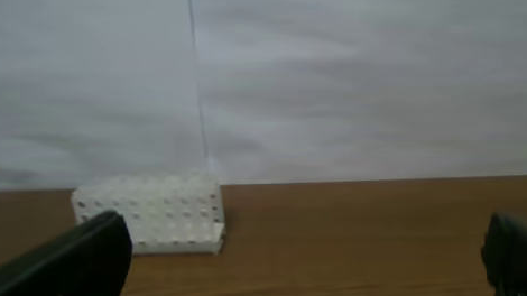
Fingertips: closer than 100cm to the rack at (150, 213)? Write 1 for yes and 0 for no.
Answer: 1
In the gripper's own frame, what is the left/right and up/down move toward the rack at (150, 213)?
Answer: left: 20.6cm, down: 25.7cm
